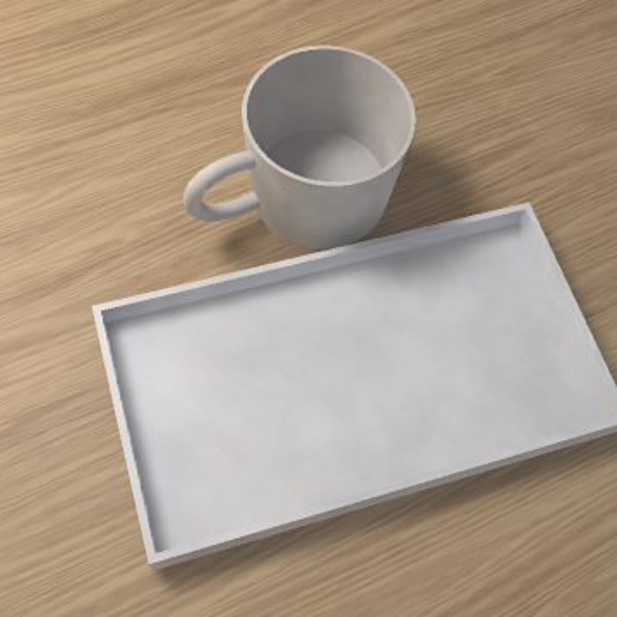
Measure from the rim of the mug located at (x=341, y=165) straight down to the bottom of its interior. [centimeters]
around 6.8 centimetres
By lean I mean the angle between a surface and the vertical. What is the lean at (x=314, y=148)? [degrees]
around 90 deg
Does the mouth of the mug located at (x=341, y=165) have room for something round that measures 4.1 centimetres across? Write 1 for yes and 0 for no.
1
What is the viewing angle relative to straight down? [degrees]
around 26 deg
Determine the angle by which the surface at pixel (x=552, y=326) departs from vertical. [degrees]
around 90 deg
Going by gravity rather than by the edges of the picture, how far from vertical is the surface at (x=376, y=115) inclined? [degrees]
around 4 deg
